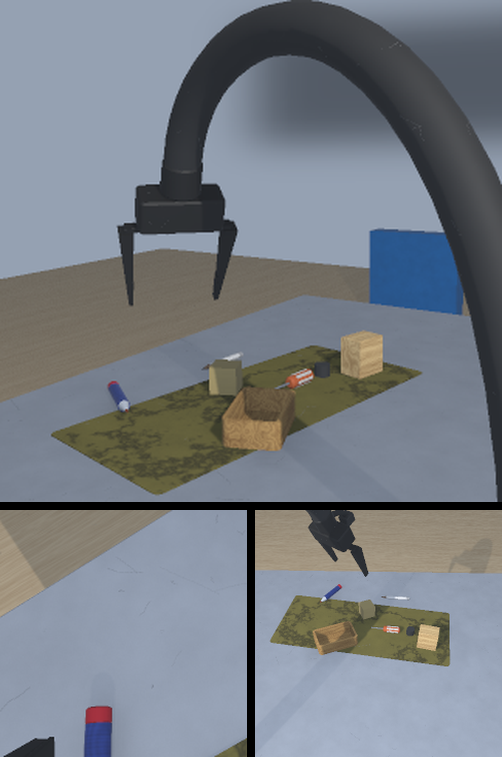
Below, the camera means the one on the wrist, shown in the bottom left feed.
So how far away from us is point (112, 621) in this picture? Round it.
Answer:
The camera is 30 centimetres from point (112, 621).
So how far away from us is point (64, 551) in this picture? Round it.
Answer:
The camera is 120 centimetres from point (64, 551).
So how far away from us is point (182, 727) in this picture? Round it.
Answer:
The camera is 26 centimetres from point (182, 727).
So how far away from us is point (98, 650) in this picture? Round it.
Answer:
The camera is 29 centimetres from point (98, 650).
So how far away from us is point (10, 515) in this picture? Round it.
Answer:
The camera is 129 centimetres from point (10, 515).
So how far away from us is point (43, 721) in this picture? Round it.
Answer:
The camera is 28 centimetres from point (43, 721).
